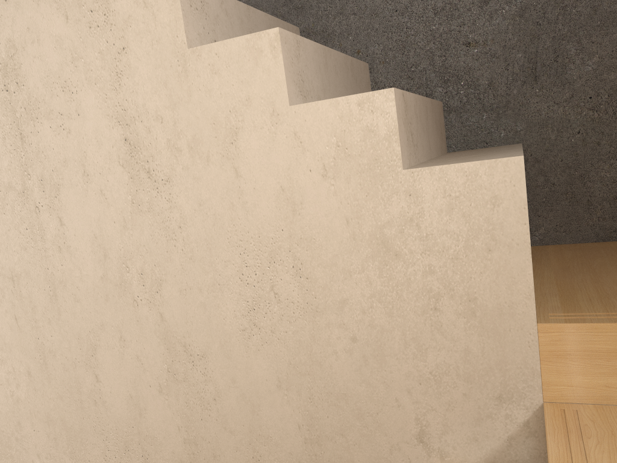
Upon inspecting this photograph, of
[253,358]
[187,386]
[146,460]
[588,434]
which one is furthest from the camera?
[146,460]

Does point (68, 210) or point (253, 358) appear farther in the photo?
point (68, 210)

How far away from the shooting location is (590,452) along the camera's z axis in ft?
3.20

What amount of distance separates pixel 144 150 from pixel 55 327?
67cm

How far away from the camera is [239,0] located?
6.89 ft

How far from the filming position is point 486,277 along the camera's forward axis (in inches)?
45.9

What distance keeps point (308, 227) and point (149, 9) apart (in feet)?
2.24

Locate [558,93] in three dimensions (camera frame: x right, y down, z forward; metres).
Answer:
(0.82, -0.46, 1.76)

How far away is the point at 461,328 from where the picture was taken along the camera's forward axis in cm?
121

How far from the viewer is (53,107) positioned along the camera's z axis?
59.7 inches

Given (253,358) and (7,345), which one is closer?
(253,358)

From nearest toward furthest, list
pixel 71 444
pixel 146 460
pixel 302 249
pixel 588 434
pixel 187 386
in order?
pixel 588 434
pixel 302 249
pixel 187 386
pixel 146 460
pixel 71 444

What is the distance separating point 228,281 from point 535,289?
0.80 metres

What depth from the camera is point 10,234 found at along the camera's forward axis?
1670 mm

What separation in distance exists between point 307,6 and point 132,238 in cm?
112

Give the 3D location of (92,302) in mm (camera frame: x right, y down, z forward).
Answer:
(-646, 213, 1597)

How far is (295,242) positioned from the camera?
1.32 m

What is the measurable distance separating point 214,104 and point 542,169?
1.14 m

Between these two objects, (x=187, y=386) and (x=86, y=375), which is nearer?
(x=187, y=386)

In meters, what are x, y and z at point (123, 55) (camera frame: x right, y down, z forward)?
(-0.48, -0.46, 1.40)

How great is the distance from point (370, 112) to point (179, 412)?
101 centimetres

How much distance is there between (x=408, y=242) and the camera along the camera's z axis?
1215mm

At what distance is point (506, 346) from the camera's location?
118cm
